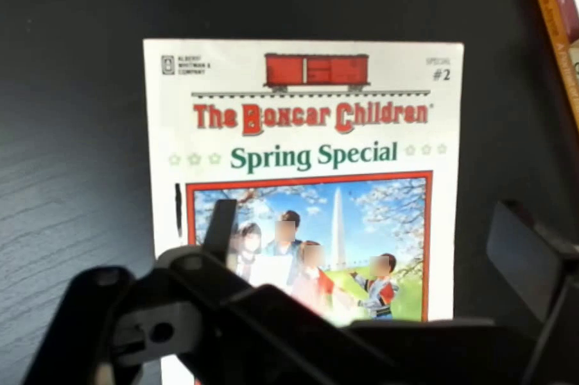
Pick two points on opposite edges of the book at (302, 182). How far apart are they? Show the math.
Real size ≈ 14.1 cm
Edge pixels: (151, 181), (456, 185)
Size in pixels = sqrt((456 - 151)^2 + (185 - 181)^2) = 305 px
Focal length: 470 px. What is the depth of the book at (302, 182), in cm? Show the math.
Depth = focal length * real size / size in pixels = 470 * 14.1 / 305 = 21.7 cm
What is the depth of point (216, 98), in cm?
19.2
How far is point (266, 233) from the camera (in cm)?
20.7
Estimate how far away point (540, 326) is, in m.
0.25
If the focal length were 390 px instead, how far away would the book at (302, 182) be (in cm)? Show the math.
Depth = focal length * real size / size in pixels = 390 * 14.1 / 305 = 18.0 cm
